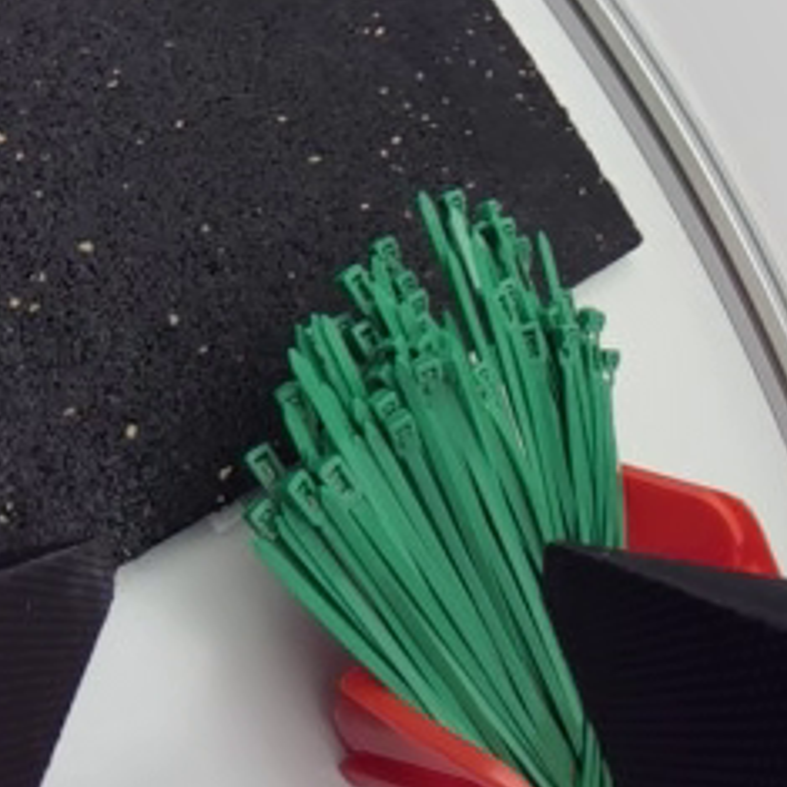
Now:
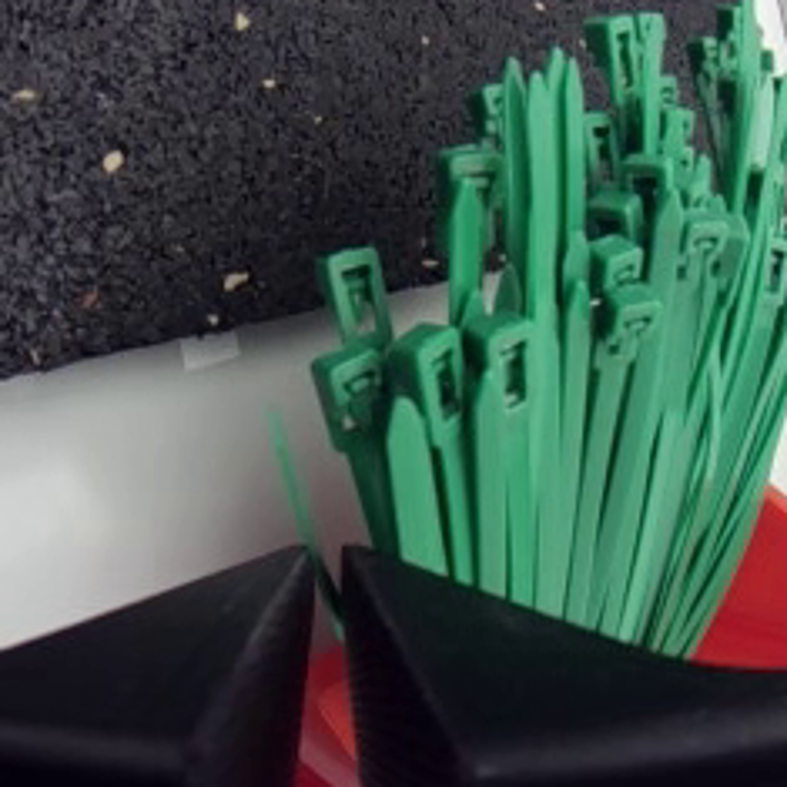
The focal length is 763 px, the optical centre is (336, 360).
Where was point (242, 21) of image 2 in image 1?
[174, 318]
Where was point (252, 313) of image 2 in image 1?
[244, 486]
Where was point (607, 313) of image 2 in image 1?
[386, 431]
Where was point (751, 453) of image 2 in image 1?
[588, 451]
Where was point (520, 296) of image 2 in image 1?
[332, 443]
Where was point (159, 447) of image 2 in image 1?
[217, 582]
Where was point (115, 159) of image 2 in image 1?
[132, 429]
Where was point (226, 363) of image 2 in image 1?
[240, 521]
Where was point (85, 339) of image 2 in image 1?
[151, 533]
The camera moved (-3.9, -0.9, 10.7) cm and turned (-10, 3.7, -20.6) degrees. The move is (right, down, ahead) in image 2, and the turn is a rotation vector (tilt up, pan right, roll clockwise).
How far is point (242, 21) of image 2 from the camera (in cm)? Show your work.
Same point in image 1: (174, 318)
Lens distortion: too large to triangulate
Depth ≈ 16.4 cm
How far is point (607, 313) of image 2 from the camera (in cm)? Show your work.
Same point in image 1: (386, 431)
Lens distortion: too large to triangulate
Depth ≈ 10.5 cm
